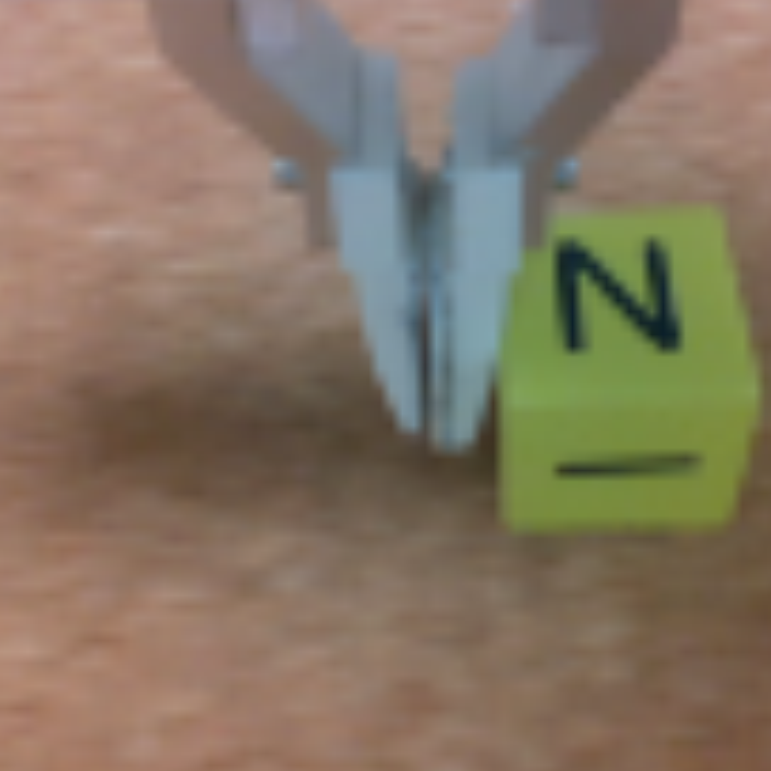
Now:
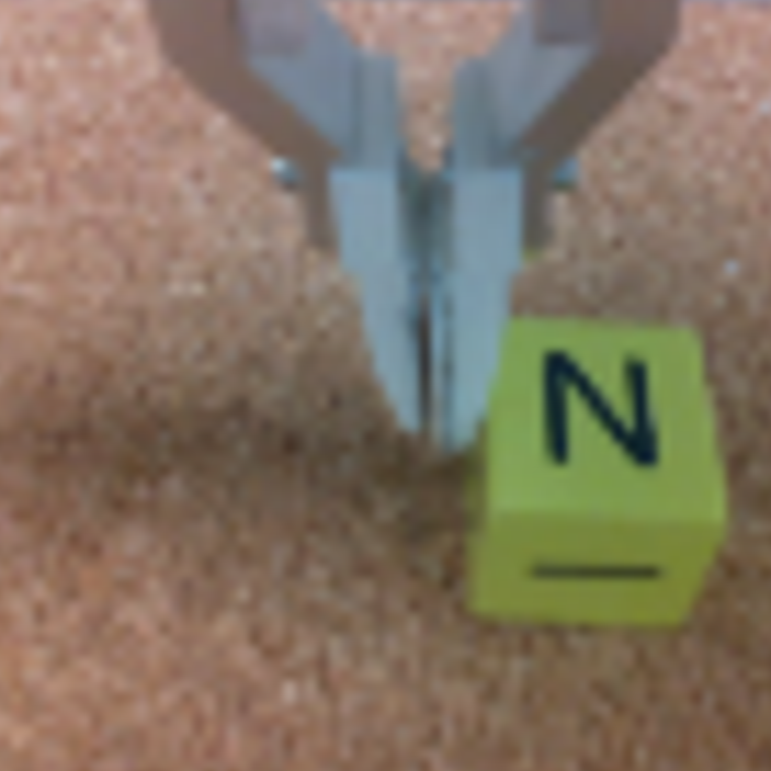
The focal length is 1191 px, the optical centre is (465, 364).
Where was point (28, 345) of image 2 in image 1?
out of view
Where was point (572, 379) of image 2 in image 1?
moved
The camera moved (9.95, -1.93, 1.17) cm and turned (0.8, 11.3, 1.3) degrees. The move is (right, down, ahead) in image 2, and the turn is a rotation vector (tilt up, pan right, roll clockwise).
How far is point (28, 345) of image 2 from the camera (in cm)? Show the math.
Match in image 1: out of view, so can't triangulate
Depth by eye ≈ 21.6 cm
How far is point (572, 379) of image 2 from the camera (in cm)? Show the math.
Match in image 1: it moved, so can't triangulate
Depth by eye ≈ 17.9 cm
